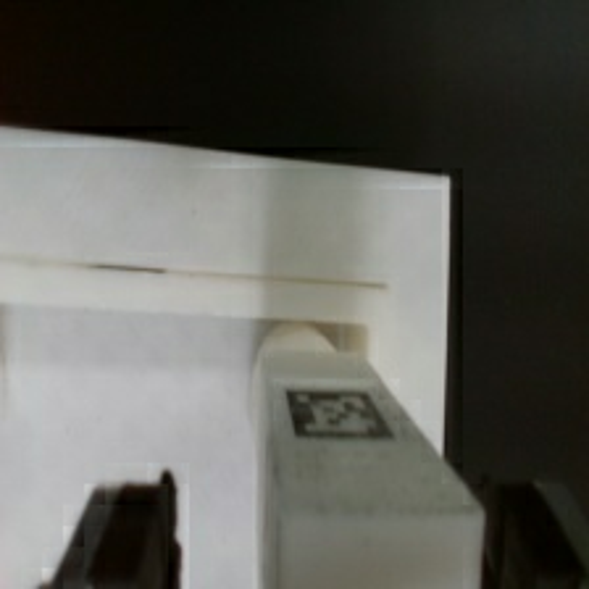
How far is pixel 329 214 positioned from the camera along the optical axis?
12.5 centimetres

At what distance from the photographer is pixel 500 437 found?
0.550 feet

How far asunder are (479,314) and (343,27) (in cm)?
8.2

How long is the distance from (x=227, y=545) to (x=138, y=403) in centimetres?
4.3

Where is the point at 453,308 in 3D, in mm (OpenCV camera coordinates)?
(60, 4, 162)

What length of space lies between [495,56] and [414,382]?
8.4 cm

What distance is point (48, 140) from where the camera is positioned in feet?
0.372

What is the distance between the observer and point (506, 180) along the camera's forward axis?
0.164 meters

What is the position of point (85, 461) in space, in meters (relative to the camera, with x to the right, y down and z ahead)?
(-0.072, 0.033, 0.142)

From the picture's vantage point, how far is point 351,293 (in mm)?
127

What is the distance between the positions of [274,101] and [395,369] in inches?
2.67

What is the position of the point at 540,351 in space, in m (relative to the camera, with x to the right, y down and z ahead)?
(0.098, 0.014, 0.169)

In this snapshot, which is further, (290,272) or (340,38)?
(340,38)

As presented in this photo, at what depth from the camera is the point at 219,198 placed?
12.0 centimetres

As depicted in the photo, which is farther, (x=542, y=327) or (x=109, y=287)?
(x=542, y=327)

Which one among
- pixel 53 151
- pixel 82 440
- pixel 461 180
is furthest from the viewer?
pixel 461 180

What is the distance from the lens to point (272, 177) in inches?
4.80

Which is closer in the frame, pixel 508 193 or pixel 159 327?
pixel 159 327

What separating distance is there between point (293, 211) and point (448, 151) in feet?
0.235

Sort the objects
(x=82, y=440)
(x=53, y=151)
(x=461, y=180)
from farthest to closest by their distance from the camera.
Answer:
(x=461, y=180)
(x=82, y=440)
(x=53, y=151)

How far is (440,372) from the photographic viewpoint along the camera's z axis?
133mm

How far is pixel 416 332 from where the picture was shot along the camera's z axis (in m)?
0.131

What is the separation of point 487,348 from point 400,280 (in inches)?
2.29
